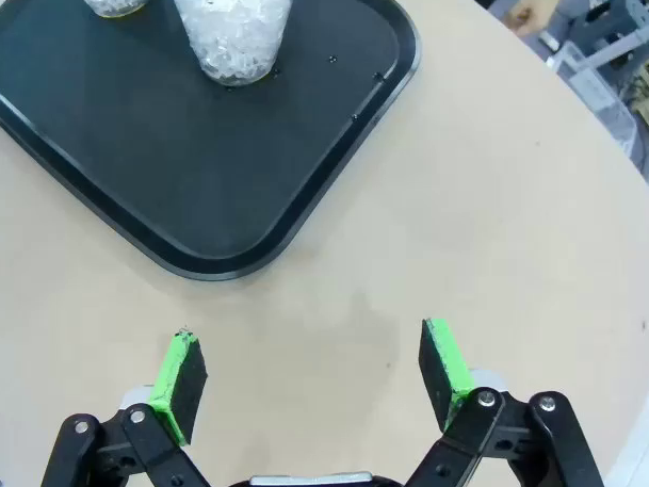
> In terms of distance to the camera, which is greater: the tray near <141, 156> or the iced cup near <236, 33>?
the tray
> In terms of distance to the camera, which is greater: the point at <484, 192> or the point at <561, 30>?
the point at <561, 30>
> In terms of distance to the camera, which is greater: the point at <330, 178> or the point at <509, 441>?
the point at <330, 178>
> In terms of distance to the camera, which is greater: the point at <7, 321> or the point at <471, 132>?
the point at <471, 132>
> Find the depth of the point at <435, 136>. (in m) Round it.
about 0.28 m
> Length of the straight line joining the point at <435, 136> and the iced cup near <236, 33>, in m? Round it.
about 0.17 m
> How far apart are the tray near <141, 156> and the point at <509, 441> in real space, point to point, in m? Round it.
about 0.25 m
